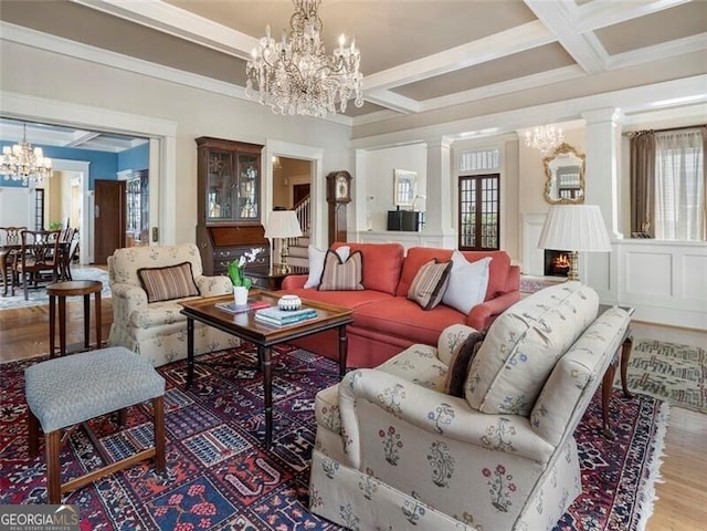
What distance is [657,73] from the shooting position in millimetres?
4227

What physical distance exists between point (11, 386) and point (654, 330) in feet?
19.5

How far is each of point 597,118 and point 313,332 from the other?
4227 millimetres

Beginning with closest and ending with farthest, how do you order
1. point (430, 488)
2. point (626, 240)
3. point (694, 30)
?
point (430, 488)
point (694, 30)
point (626, 240)

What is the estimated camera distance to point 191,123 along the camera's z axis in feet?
16.5

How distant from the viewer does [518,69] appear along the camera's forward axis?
15.7ft

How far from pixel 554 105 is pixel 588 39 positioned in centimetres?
115

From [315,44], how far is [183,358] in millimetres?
2741

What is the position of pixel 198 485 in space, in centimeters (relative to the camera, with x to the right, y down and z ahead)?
(-69, 98, 182)

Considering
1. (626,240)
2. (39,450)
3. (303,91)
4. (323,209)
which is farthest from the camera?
(323,209)

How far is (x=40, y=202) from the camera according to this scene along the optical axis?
35.7 ft

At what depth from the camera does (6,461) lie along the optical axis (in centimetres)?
198

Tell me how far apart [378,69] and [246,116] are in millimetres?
1933

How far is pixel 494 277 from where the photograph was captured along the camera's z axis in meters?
3.23

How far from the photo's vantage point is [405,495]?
1413 mm

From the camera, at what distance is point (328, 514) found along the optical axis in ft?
5.23

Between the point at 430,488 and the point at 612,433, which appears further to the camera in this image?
the point at 612,433

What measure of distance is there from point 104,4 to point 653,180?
7893 millimetres

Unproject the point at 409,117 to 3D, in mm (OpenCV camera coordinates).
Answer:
(867, -2292, 6328)

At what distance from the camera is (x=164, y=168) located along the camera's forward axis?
15.9 ft

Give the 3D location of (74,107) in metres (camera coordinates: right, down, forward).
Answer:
(-2.83, -1.60, 4.14)

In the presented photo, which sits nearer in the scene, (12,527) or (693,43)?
(12,527)

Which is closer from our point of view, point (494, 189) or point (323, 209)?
point (323, 209)
